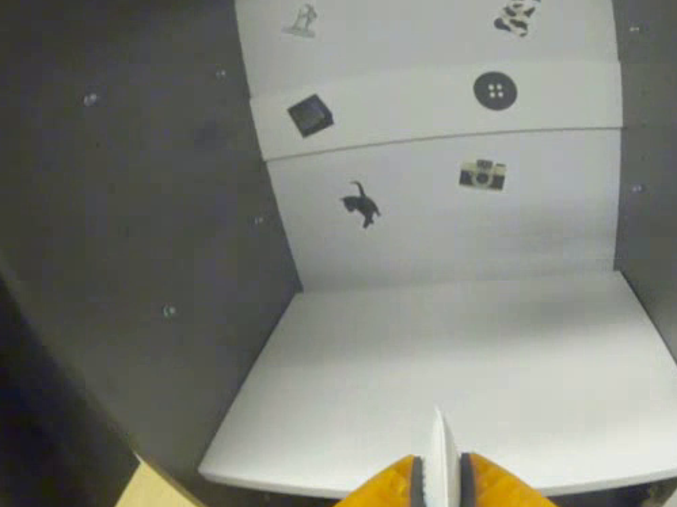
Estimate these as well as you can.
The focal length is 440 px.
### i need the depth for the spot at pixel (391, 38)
roughly 351 mm

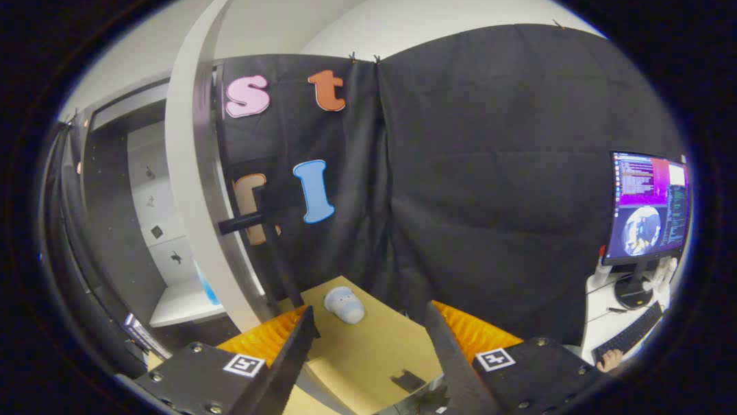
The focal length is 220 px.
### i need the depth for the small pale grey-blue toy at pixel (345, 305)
roughly 694 mm

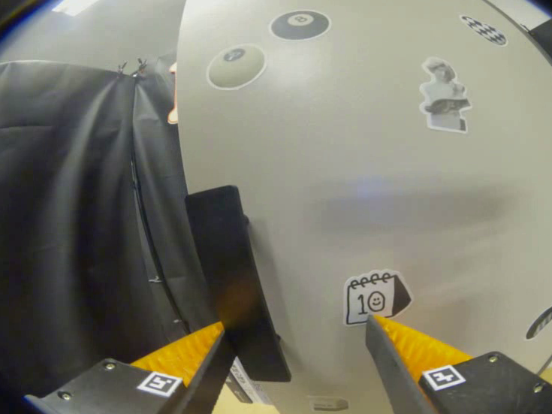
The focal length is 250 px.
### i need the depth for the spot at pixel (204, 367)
roughly 87 mm

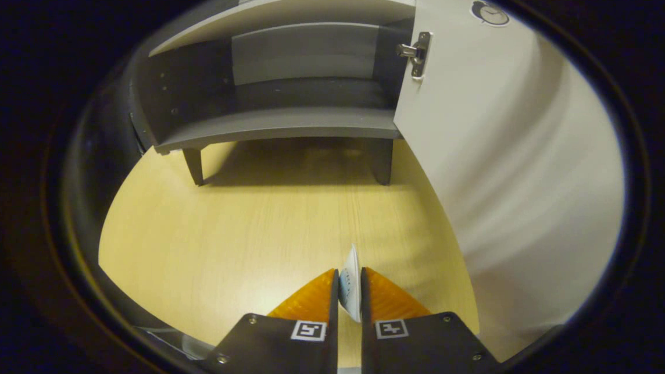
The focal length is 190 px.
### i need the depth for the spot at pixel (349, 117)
roughly 214 mm

